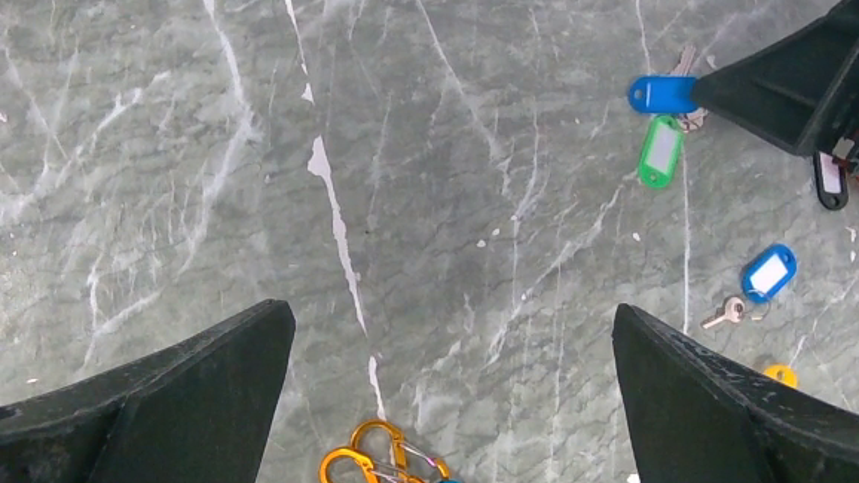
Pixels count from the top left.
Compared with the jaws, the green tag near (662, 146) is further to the right in the image.
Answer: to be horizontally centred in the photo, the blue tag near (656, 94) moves left.
